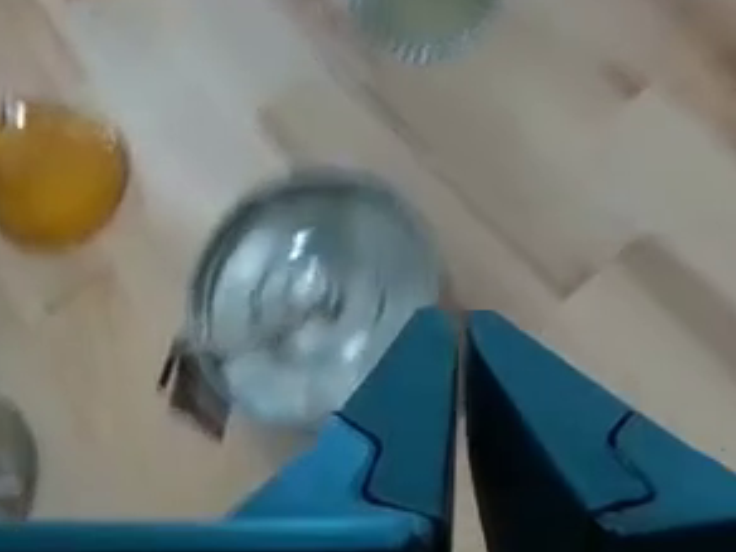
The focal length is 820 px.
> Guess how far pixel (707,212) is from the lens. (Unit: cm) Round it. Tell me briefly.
30 cm.
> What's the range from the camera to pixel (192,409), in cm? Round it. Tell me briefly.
33 cm, roughly.
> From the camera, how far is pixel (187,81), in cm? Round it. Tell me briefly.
39 cm.
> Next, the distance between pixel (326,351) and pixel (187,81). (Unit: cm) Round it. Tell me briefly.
Straight line: 21 cm.
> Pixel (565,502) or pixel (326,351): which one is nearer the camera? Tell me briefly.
Pixel (565,502), I think.
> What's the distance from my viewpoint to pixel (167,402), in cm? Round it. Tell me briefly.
Pixel (167,402) sits about 34 cm away.
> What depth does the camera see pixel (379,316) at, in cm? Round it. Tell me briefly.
Roughly 23 cm.
